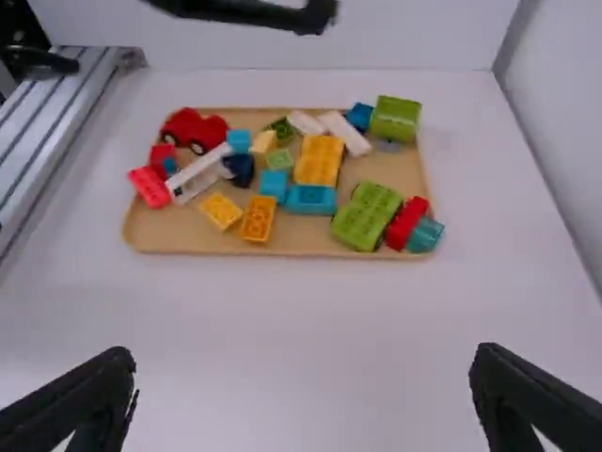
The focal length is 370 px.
Compute the lateral displacement of the white brick at 200,174 from the center of the fingertips. [m] Leave out the unit. Positive means right. -0.132
Please say whether the small yellow-orange brick at 221,210 lies to the right of the robot's hand. Reply YES or NO. NO
How far must the jaws travel forward to reach the level of the small yellow-orange brick at 221,210? [m] Leave out the unit. 0.341
How much reach is still needed along the approach axis to get level with the white brick at 200,174? [m] Leave out the unit. 0.385
